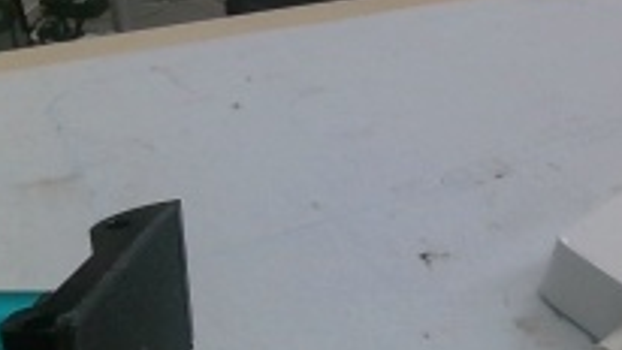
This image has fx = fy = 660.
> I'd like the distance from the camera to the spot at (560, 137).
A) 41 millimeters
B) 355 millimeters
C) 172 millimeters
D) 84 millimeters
B
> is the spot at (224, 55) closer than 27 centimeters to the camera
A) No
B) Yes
A
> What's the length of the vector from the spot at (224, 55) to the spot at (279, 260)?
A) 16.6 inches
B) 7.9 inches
B
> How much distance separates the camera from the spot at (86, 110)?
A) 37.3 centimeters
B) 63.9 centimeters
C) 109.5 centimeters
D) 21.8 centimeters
A
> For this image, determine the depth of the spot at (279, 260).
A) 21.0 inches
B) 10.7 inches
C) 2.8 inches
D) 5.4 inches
B
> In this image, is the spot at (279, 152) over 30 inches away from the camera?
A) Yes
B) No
B
